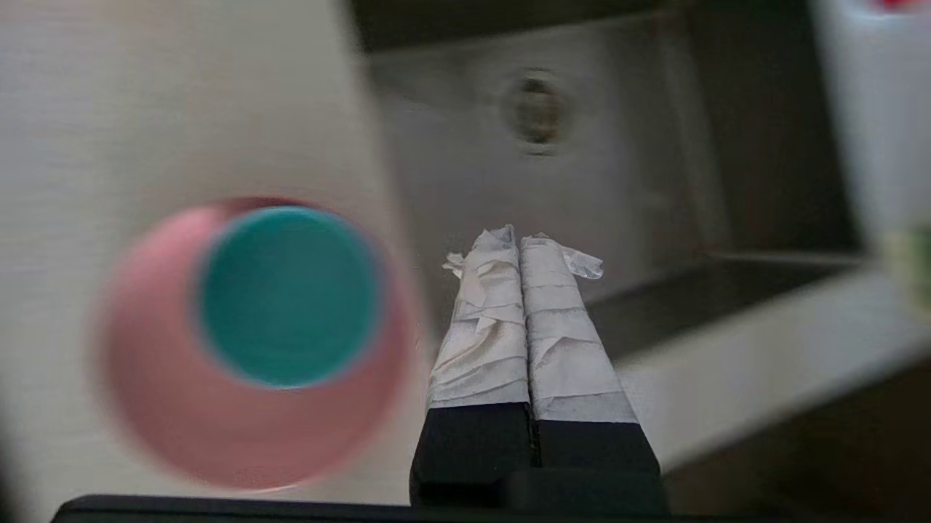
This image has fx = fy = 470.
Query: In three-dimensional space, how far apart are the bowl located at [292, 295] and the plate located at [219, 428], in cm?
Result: 10.5
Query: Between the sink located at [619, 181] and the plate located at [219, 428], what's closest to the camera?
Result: plate
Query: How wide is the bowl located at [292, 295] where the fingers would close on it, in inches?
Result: 4.2
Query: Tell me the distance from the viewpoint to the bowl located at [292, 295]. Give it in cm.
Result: 31.3
